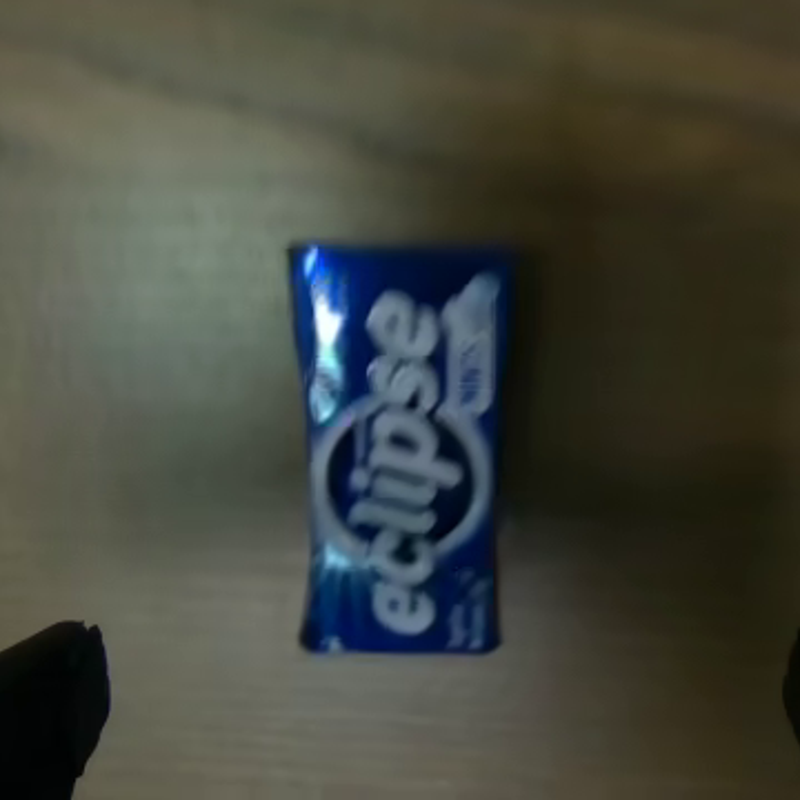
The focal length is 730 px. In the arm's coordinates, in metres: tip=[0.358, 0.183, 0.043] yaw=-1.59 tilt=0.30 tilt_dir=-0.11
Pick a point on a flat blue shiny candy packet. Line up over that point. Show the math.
Flat blue shiny candy packet: pixel (396, 452)
Going straight down, the gripper lands at: (453, 538)
Gap right in the picture ≈ -0.010 m
Gap up in the picture ≈ 0.017 m
Picture right, in the arm's axes = (cos(yaw), sin(yaw)) = (cos(-1.59), sin(-1.59)) = (-0.019, -1.000)
Picture up, in the arm's axes = (-sin(yaw), cos(yaw)) = (1.000, -0.019)
Move = gap right · picture right + gap up · picture up = -0.010 · (-0.019, -1.000) + 0.017 · (1.000, -0.019) = (0.017, 0.010) m
Goal = tip + move = (0.358, 0.183) + (0.017, 0.010) = (0.375, 0.193) m
Length of the move = √(0.017² + 0.010²) = 0.01972 m
Already lined up (within 0.02 m)? 0.01972 < 0.02, so yes
